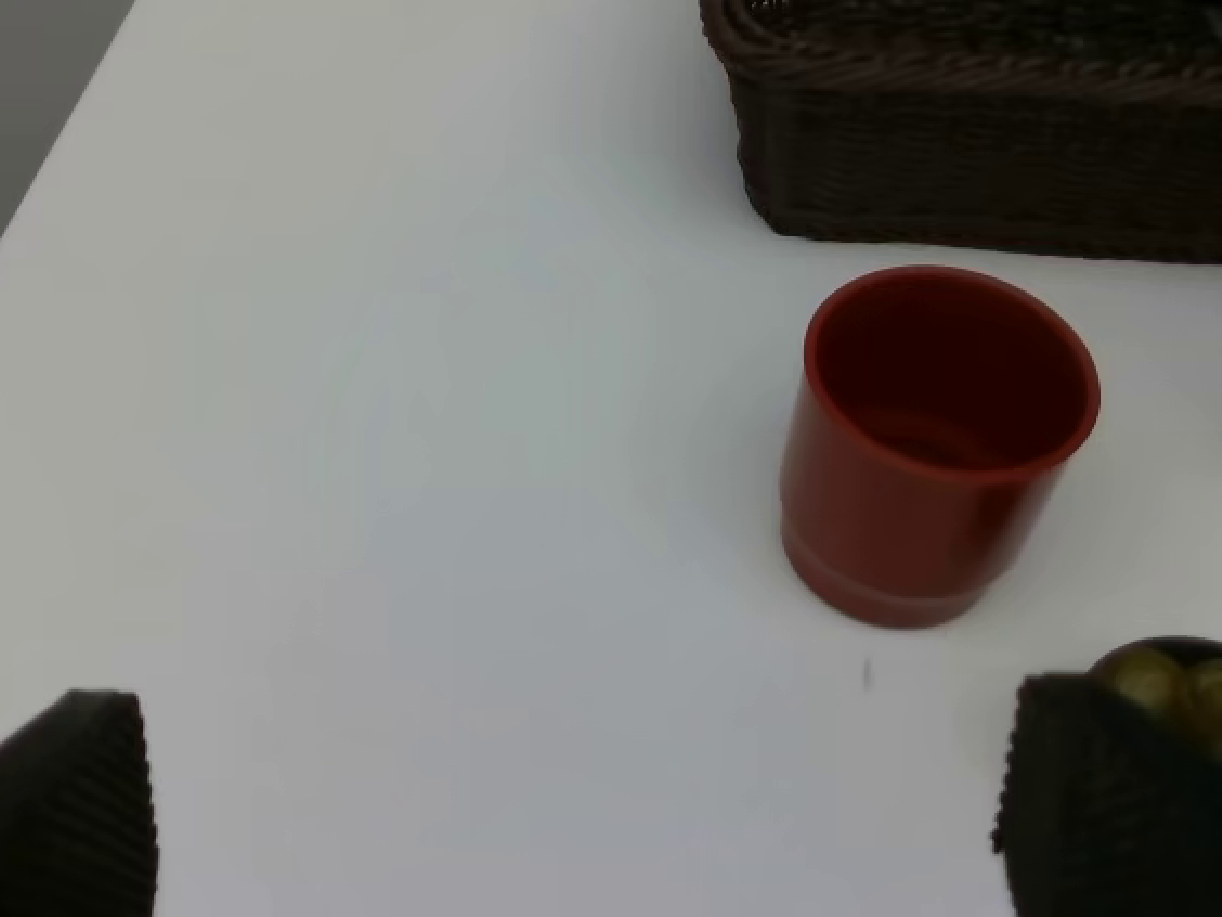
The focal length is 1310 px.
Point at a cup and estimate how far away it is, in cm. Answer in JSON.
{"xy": [941, 438], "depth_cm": 43.4}
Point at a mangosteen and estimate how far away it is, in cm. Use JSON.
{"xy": [1171, 681], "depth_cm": 34.4}
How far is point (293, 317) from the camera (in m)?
0.48
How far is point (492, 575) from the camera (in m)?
0.42
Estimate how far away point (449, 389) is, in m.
0.47
